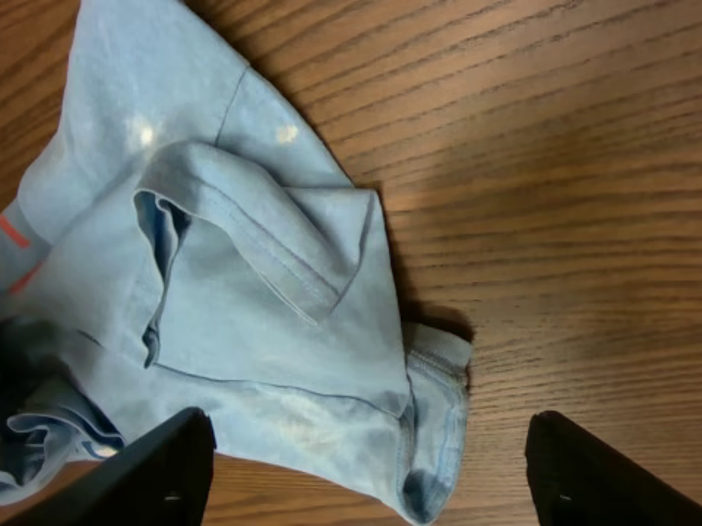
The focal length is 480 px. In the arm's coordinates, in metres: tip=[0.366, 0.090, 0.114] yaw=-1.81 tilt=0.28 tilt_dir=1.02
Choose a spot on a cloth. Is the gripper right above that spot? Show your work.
Cloth: at (179, 271)
Where the gripper would land: (443, 249)
Offset right in the image ≈ -0.108 m
Offset up in the image ≈ -0.008 m
Image right, in the arm's axes = (cos(yaw), sin(yaw)) = (cos(-1.81), sin(-1.81)) = (-0.237, -0.972)
Image up, in the arm's axes = (-sin(yaw), cos(yaw)) = (0.972, -0.237)
Move = offset right * image right + offset up * image up = -0.108 * (-0.237, -0.972) + (-0.008) * (0.972, -0.237) = (0.018, 0.107) m
New position = tip + move = (0.366, 0.090) + (0.018, 0.107) = (0.384, 0.197) m
Distance to move = sqrt(0.018^2 + 0.107^2) = 0.109 m
Lined up (within 0.02 m)? 0.109 >= 0.02, so no
